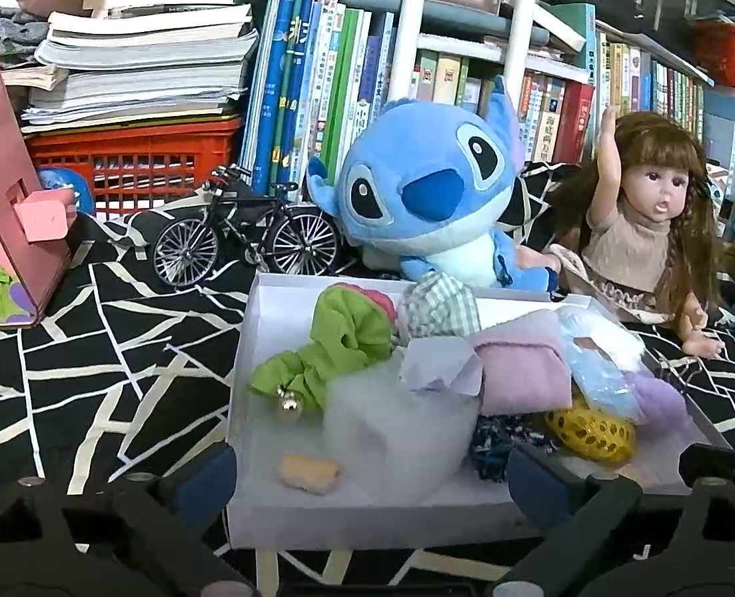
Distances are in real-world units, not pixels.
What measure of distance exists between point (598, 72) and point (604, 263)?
0.802 feet

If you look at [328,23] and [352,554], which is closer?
[352,554]

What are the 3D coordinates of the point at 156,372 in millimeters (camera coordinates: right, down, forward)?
(-136, 46, 299)

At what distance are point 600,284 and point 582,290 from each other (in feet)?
0.078

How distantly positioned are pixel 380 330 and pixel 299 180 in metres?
0.237

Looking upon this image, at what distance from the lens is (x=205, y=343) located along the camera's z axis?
1.114 feet

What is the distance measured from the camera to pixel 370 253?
44.2 centimetres

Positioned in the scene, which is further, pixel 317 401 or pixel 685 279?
pixel 685 279

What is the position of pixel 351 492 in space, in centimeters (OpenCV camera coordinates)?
(-0.8, 9.4, 23.0)

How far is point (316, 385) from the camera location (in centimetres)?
26.0

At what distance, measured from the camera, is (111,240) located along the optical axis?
414mm

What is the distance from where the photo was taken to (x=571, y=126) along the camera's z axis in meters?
0.486

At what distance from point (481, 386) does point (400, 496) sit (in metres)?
0.066

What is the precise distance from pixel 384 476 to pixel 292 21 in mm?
383

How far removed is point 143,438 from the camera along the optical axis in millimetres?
244

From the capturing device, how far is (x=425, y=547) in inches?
8.31

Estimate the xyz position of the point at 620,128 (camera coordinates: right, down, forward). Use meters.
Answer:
(0.247, -0.172, 0.426)

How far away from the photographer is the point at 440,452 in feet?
0.754

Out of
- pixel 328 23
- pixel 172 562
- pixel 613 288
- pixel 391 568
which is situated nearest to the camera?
pixel 172 562

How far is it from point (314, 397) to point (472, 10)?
409 mm

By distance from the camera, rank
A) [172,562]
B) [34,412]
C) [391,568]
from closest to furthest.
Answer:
[172,562] < [391,568] < [34,412]

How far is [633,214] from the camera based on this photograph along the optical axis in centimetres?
44.1

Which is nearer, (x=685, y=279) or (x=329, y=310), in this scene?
(x=329, y=310)
